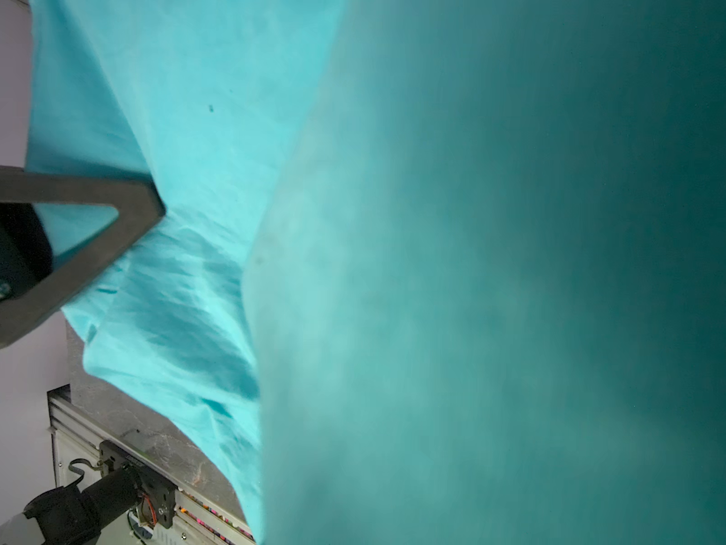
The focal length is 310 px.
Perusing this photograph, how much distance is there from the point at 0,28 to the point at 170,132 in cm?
74.3

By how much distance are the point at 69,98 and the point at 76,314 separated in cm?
8.8

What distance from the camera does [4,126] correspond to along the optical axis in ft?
1.623

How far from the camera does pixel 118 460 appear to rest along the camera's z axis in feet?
1.654

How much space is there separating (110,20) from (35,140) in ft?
0.218

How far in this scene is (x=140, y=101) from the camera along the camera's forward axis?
92mm

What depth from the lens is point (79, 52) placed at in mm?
92

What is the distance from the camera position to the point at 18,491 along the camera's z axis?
1.937ft

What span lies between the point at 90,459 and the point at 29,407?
181 mm

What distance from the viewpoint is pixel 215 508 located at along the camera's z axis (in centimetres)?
42.4

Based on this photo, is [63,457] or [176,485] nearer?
[176,485]

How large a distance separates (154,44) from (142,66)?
0.45 inches

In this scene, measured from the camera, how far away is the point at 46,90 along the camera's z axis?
0.103 metres

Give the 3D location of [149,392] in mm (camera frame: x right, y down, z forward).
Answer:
(-87, 46, 120)

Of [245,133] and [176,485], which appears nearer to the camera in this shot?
[245,133]

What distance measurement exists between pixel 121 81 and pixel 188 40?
40 mm

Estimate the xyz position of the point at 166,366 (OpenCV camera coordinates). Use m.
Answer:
(-0.071, 0.032, 0.106)

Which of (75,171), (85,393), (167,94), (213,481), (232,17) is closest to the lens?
(232,17)

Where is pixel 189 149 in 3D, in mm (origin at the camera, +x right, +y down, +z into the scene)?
(-58, -38, 97)

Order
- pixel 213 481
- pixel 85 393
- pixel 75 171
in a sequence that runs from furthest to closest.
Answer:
pixel 85 393, pixel 213 481, pixel 75 171

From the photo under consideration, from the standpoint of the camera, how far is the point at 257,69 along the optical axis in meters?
0.069

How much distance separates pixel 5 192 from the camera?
0.342 ft

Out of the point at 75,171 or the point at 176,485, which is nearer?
the point at 75,171
